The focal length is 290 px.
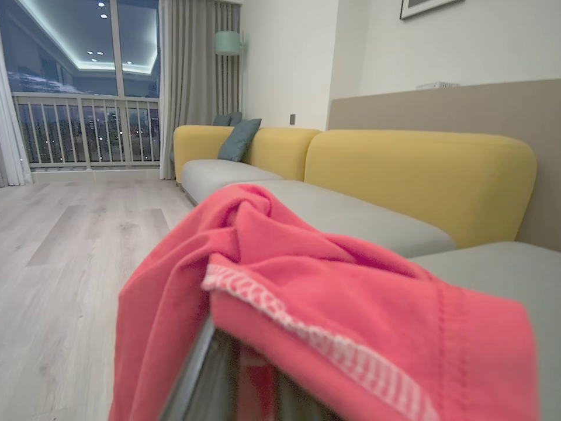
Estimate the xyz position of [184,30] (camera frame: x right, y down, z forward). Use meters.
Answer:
(-1.202, -2.265, 3.537)

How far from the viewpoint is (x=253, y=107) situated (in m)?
3.662

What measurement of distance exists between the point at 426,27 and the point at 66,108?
3837mm

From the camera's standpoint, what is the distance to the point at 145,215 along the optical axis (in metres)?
2.210

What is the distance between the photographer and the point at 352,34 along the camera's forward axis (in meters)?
2.355

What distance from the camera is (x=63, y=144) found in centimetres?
336.8

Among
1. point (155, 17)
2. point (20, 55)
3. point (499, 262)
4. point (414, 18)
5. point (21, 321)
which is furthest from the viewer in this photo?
point (155, 17)

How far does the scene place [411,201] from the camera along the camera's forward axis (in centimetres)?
129.7

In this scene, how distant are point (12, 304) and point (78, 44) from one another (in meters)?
3.677

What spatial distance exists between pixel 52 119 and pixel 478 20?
419.3 centimetres

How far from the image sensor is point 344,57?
2367 mm

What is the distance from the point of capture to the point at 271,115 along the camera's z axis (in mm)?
3248

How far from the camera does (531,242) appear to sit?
115.0 cm

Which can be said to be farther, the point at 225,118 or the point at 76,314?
the point at 225,118

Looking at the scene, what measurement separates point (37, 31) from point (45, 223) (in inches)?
108.91

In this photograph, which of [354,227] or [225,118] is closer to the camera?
[354,227]

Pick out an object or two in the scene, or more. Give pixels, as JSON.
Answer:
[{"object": "window", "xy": [75, 88]}, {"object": "pale stitched hem", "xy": [314, 342]}]

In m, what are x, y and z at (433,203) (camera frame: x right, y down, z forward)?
(0.605, -0.026, 1.212)
